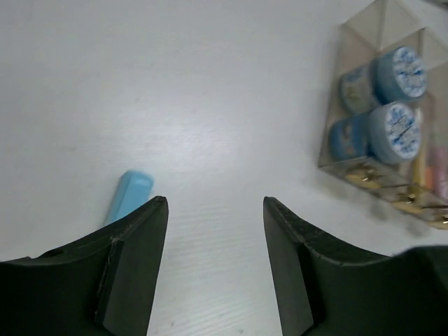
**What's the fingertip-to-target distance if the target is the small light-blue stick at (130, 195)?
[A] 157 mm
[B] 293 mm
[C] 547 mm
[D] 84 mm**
D

